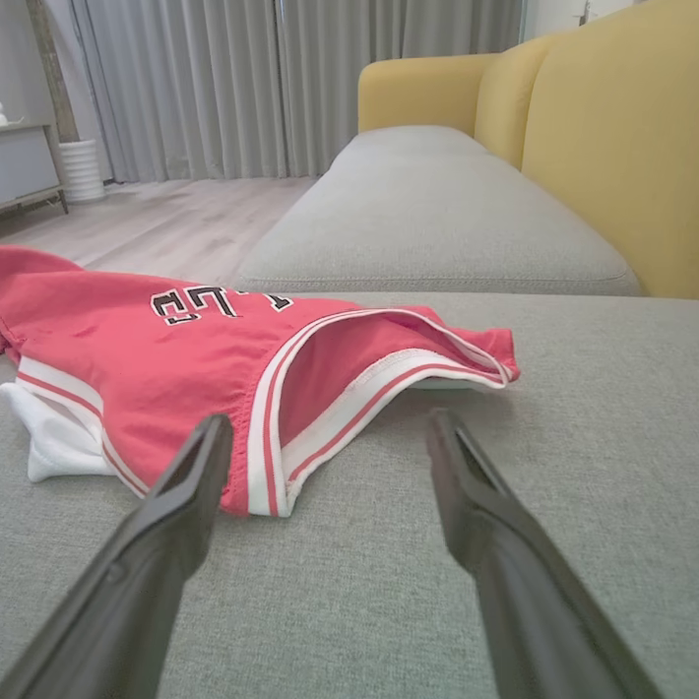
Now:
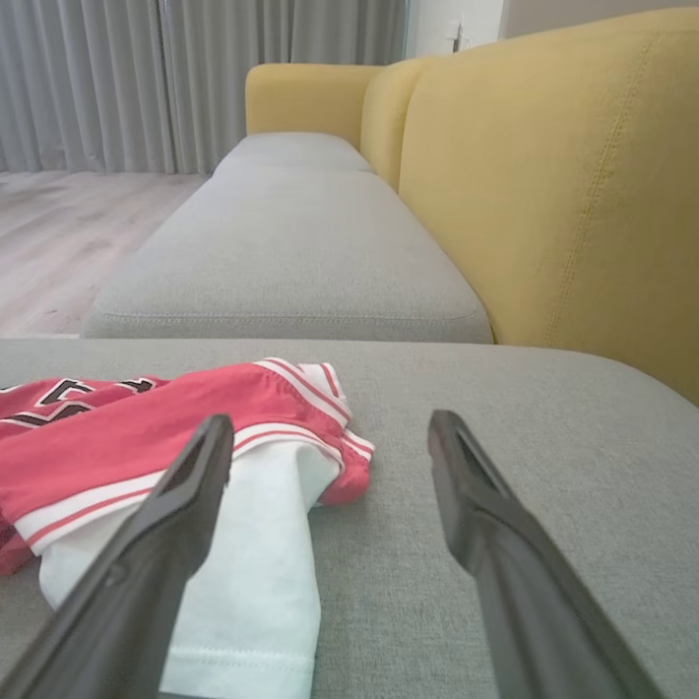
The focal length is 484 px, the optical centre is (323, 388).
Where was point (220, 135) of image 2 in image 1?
[330, 139]
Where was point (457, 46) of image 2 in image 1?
[584, 21]
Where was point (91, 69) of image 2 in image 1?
[213, 82]
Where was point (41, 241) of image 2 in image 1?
[171, 240]
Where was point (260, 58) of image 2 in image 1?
[372, 60]
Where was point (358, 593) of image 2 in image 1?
[554, 486]
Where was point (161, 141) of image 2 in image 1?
[275, 146]
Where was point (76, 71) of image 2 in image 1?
[200, 85]
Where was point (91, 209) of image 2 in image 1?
[212, 211]
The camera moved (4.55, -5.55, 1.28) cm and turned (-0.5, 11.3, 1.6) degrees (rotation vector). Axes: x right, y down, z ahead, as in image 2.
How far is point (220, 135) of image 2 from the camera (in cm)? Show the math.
In image 1: (330, 139)
Lens distortion: small
Corrected for the turn = (330, 139) rotated by (0.5, -11.3, -1.6) degrees = (226, 130)
Parallax in x = 226 - 220 = 6 px, too small to triangulate
Estimated depth ≈ 339.6 cm
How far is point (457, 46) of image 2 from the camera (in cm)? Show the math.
In image 1: (584, 21)
Lens distortion: too large to triangulate
Estimated depth ≈ 195.8 cm
